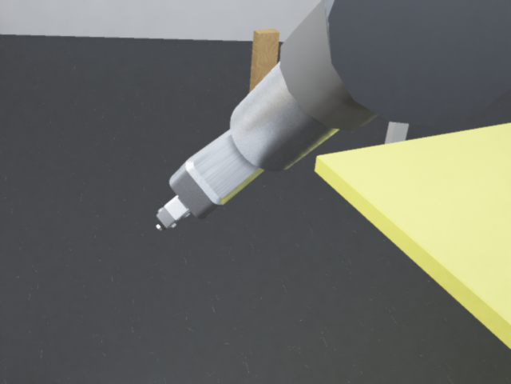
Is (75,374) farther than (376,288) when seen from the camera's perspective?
No

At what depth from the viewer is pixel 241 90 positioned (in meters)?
2.768

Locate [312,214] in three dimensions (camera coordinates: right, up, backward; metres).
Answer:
(0.189, -0.073, -1.855)

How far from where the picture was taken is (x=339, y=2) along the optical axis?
0.229 m

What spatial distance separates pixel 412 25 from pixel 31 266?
4.888ft

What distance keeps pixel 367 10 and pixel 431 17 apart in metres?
0.026

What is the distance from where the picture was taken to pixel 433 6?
0.228 meters

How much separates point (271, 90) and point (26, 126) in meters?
2.156

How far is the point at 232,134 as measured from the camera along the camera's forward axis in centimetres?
36.8

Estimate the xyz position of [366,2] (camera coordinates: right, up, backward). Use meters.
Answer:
(0.045, 0.077, -0.229)

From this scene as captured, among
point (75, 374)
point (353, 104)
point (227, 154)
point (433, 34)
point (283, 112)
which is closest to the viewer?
point (433, 34)

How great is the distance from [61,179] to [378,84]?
6.010 feet

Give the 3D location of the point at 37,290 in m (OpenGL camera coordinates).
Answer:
(-0.563, -0.255, -1.453)

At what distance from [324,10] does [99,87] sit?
2.540 metres

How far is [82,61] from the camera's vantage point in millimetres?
2963

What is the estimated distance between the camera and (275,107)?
12.92 inches

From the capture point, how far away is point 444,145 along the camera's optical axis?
37.95 inches

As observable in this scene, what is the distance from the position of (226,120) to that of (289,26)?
1299mm

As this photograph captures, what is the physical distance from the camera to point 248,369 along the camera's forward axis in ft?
4.205

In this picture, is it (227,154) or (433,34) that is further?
(227,154)

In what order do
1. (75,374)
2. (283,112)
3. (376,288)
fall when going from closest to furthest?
(283,112), (75,374), (376,288)

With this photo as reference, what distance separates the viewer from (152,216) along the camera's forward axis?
5.835 ft

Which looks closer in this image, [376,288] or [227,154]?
[227,154]
